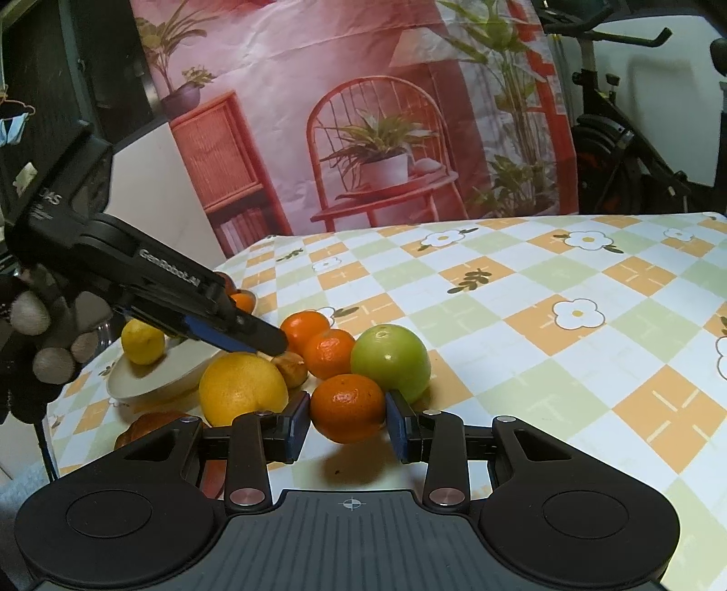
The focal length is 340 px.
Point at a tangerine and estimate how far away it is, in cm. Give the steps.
Pixel: (348, 408)
Edge pixels: (345, 374), (350, 444)
Apparent span = √((350 − 345)² + (444 − 374)²) = 70 px
True span ≈ 3.0 cm
Depth = focal length × true span ÷ apparent span = 340 × 3.0 ÷ 70 = 14.6 cm
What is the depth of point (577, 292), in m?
0.221
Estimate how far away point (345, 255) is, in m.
0.462
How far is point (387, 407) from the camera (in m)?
0.134
